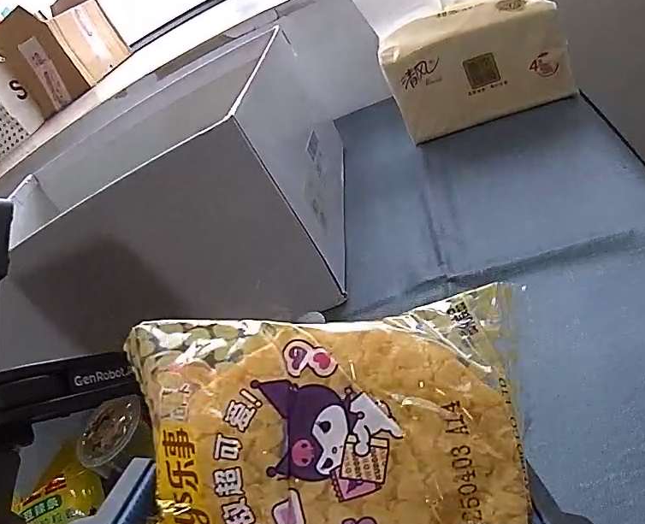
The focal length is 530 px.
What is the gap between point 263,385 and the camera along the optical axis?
0.342 ft

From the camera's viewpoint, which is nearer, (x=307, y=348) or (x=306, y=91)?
(x=307, y=348)

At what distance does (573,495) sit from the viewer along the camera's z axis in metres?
0.152

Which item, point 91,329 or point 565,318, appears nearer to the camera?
point 565,318

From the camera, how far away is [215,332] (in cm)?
11.5

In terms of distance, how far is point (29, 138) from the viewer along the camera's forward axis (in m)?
0.775

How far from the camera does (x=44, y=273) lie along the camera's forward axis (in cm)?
27.4

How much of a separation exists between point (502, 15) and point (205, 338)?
0.317 metres

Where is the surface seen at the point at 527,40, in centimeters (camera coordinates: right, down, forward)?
(14.0, -15.7, 32.4)

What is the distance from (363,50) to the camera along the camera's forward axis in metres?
0.471

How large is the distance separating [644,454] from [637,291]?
0.259 ft

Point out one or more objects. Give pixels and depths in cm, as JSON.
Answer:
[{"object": "white box", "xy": [198, 214], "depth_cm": 25.3}, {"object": "tissue pack", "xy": [476, 75], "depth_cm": 34.7}]

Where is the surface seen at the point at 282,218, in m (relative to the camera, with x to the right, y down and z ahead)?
(-0.019, -0.021, 0.256)

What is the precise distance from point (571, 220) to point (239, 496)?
8.99 inches

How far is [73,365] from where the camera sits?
0.186 meters

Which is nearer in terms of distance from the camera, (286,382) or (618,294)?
(286,382)

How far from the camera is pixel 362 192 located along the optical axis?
0.371 m

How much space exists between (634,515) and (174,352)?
0.494ft
